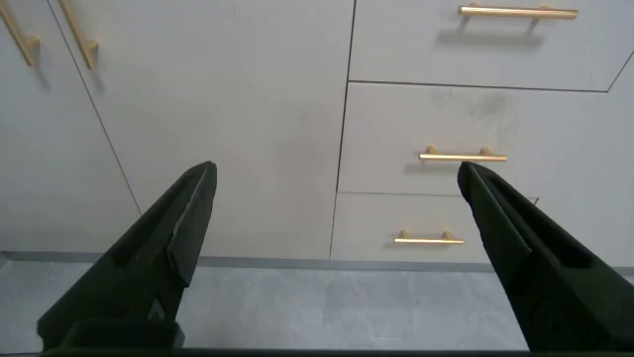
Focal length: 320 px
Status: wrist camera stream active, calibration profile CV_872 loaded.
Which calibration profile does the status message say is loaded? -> The loaded calibration profile is CV_872.
Could you check which is nearer to the camera, the point at [468, 283] or the point at [291, 143]? -> The point at [291, 143].
what is the distance from camera to the drawers at [475, 118] minus the distance to the point at [315, 24] -> 9 cm.
Camera-to-point at [563, 31] range? -> 43 cm.
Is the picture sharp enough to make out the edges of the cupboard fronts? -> Yes, the picture is clear enough that the thin dark gaps along their edges can be seen.
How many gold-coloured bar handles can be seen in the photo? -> There are five gold-coloured bar handles in view.
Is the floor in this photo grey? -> Yes, the floor is grey.
